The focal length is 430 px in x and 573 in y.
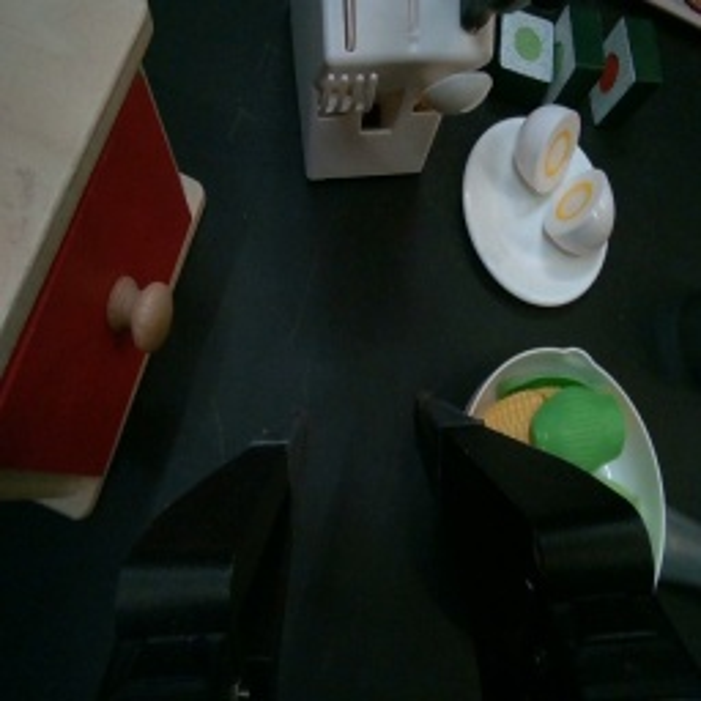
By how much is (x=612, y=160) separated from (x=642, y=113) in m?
0.040

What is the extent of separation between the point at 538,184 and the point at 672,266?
101 mm

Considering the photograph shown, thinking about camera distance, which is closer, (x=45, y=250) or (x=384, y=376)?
(x=45, y=250)

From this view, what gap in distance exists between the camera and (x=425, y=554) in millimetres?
219

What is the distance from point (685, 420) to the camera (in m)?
0.254

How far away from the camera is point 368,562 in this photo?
0.215 meters

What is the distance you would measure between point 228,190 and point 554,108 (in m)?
0.191

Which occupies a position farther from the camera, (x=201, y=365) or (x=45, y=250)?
(x=201, y=365)

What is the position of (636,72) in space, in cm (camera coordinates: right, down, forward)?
(17.3, -12.8, 25.9)

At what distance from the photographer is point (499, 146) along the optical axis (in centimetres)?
26.5

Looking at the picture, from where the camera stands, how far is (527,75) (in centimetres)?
26.6

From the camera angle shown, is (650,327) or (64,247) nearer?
(64,247)

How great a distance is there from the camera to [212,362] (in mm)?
223

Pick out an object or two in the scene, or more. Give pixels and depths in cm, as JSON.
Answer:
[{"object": "green bowl", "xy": [562, 425], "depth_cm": 20.2}]

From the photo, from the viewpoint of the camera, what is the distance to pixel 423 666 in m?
0.210

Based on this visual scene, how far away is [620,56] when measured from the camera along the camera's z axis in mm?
267

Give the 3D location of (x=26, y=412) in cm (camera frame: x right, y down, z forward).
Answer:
(-10.6, 1.4, 13.8)

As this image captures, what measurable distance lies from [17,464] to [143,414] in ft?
0.243
